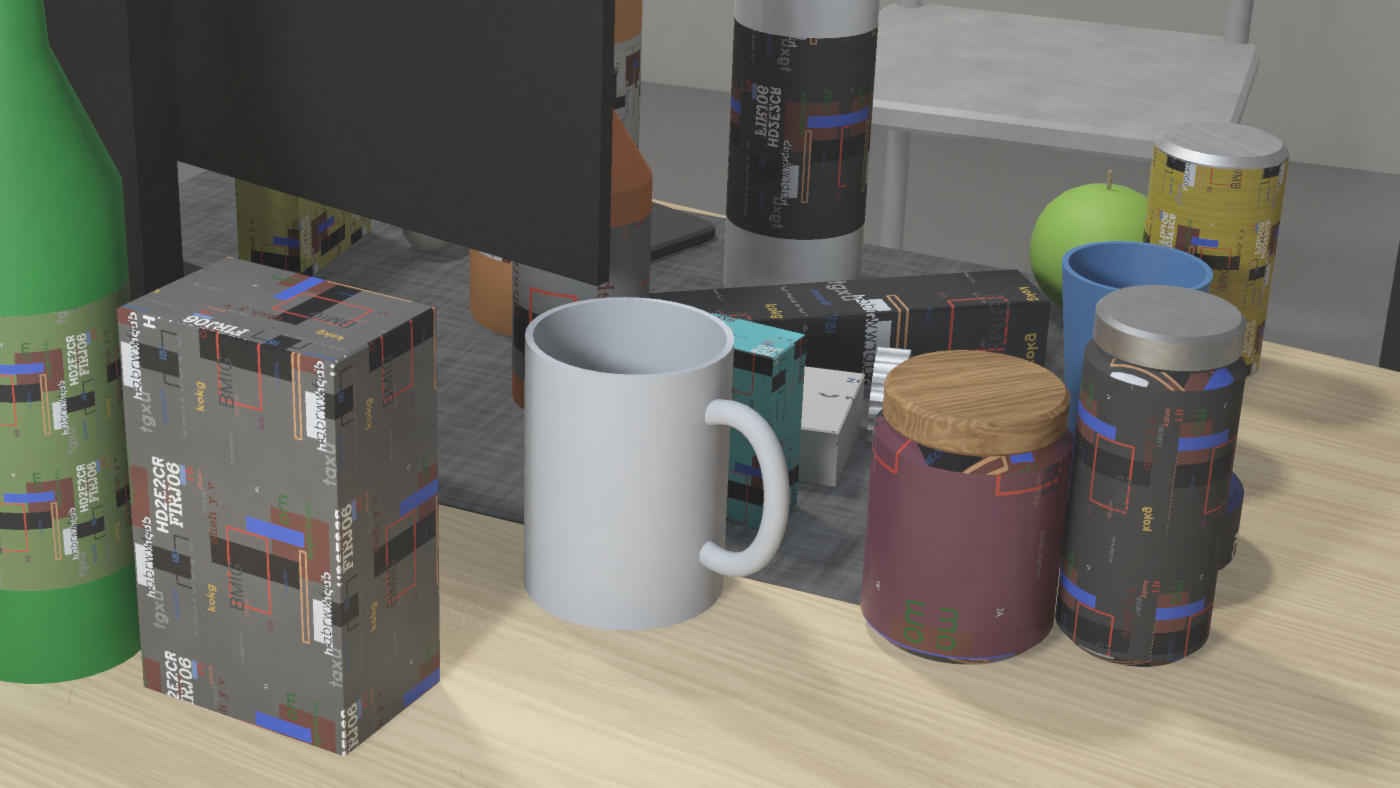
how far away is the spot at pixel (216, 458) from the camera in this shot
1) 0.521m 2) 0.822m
2
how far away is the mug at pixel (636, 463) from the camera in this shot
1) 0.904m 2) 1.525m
1
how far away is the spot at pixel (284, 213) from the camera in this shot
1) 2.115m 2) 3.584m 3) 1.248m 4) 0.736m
3
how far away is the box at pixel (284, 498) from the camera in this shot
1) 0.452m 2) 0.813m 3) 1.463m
2
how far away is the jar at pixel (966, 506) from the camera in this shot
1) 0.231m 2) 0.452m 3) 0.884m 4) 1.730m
3
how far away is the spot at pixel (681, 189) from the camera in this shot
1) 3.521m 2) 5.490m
1
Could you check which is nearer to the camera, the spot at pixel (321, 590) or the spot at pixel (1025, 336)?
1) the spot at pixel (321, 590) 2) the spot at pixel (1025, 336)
1
